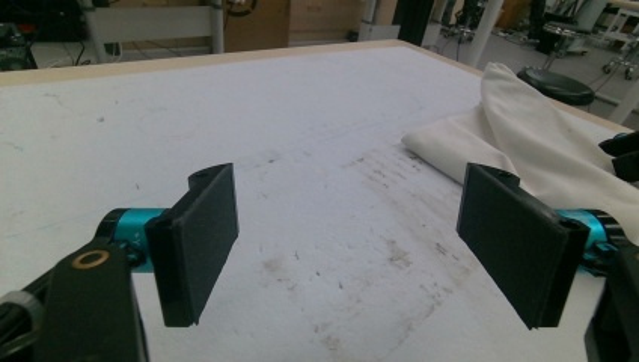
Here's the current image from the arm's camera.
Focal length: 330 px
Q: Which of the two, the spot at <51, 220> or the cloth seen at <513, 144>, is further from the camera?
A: cloth seen at <513, 144>
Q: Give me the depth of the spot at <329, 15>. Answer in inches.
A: 105.3
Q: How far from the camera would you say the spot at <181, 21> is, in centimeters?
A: 165.0
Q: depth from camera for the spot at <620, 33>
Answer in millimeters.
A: 3759
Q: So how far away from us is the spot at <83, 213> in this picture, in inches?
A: 7.5
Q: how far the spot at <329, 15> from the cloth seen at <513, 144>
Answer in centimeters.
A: 273.8
